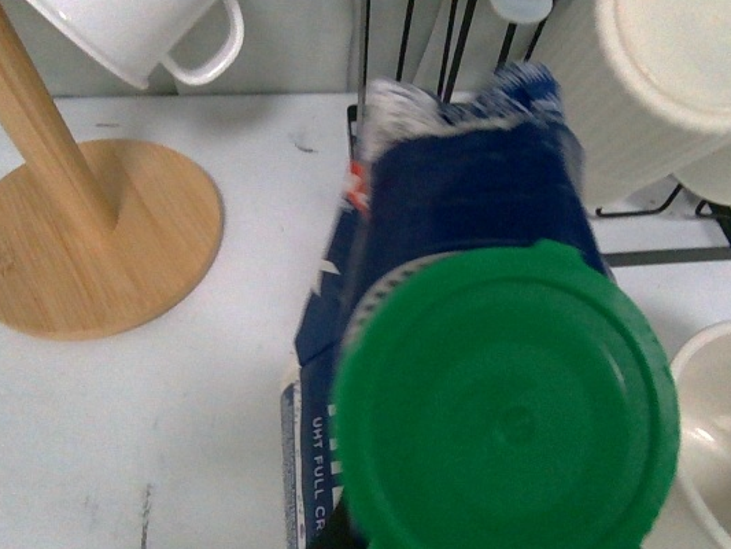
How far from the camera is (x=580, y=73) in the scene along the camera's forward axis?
0.180 metres

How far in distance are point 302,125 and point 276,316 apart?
14.1 cm

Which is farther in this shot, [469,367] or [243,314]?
[243,314]

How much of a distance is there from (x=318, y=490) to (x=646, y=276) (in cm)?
25.8

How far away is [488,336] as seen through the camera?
5.9cm

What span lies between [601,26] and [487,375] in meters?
0.150

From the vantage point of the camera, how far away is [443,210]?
6.8cm

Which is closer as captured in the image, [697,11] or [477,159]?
[477,159]

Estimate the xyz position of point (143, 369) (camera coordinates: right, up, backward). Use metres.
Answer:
(-0.104, -0.045, -0.260)

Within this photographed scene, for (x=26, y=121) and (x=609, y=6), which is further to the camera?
(x=26, y=121)

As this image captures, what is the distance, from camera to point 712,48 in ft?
0.547

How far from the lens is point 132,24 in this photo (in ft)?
0.636

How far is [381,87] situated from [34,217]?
267mm

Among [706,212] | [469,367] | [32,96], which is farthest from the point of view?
[706,212]

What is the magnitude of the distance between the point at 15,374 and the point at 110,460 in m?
0.065

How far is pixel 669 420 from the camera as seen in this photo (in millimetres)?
57

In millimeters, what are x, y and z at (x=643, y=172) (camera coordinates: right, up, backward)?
(108, 40, -207)

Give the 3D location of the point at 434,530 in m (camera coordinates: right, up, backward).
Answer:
(0.007, -0.027, -0.058)

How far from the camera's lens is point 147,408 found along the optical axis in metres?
0.249

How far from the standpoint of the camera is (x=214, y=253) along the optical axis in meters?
0.291

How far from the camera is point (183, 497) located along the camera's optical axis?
22.9 centimetres

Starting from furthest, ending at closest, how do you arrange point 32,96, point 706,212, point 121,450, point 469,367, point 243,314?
1. point 706,212
2. point 243,314
3. point 121,450
4. point 32,96
5. point 469,367

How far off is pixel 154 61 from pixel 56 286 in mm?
122
